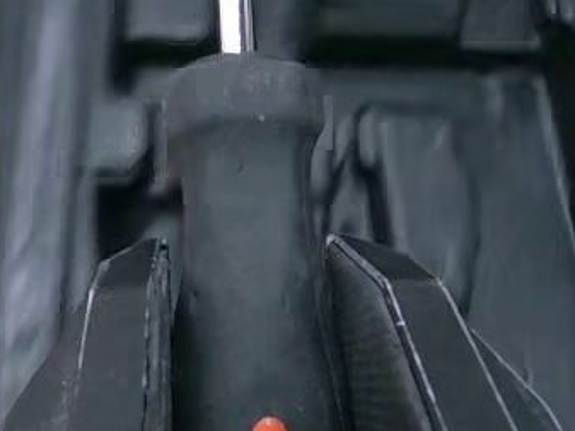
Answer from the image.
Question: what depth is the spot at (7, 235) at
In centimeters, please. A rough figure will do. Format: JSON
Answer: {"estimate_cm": 10}

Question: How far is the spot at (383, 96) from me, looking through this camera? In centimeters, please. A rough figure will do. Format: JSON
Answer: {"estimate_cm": 13}

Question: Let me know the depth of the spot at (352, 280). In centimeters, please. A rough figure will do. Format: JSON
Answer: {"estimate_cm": 9}

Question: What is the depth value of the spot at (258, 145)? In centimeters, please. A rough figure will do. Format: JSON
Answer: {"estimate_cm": 10}

